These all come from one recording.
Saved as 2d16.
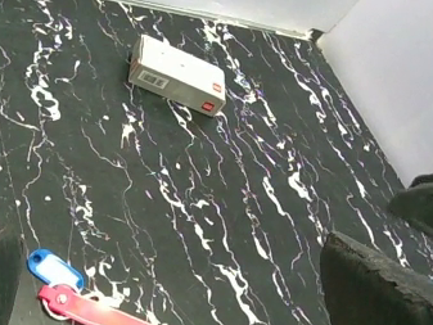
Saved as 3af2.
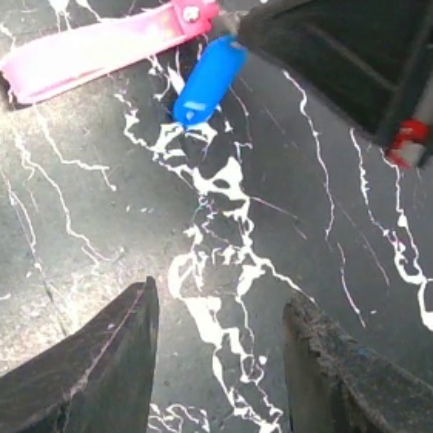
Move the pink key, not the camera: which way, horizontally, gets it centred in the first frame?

right

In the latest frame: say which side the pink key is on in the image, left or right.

left

